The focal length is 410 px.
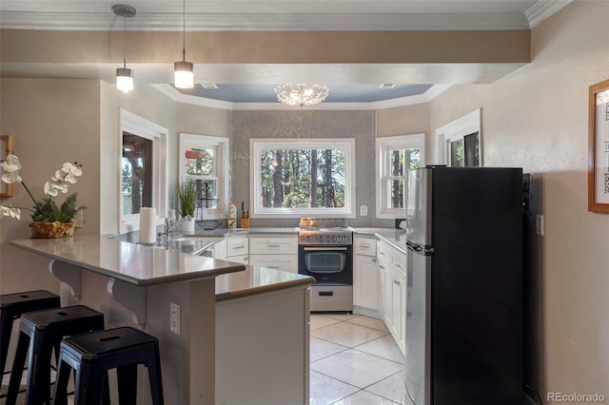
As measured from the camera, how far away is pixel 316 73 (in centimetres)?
270

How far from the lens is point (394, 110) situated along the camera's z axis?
16.2 feet

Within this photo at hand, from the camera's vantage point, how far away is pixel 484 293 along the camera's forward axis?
2432 millimetres

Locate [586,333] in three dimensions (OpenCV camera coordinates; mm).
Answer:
(1421, 659, 2045)

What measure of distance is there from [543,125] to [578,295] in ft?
3.19

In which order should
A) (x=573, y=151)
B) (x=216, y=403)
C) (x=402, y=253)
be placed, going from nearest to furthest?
(x=216, y=403) → (x=573, y=151) → (x=402, y=253)

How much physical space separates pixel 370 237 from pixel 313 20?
2.62 metres

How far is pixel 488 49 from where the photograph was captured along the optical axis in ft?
8.21

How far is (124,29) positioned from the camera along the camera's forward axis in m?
2.49

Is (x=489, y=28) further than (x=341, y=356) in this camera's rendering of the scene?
No

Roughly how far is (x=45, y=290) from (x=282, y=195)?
3.13 m

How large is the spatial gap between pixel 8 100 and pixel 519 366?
3.75 metres

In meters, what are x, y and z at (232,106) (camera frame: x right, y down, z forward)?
(-0.91, -1.22, 5.14)

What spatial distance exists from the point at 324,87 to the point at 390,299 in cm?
213

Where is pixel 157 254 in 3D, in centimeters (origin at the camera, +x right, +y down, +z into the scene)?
(-66, 23, 182)

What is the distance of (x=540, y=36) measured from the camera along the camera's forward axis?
2.43 m

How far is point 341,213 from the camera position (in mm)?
5223

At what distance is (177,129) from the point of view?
15.3ft

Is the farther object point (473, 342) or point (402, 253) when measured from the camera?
point (402, 253)

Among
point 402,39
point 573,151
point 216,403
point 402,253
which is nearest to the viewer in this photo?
point 216,403

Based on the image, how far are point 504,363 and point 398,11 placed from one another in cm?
220

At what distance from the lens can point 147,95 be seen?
3.80 m

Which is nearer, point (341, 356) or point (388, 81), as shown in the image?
point (388, 81)
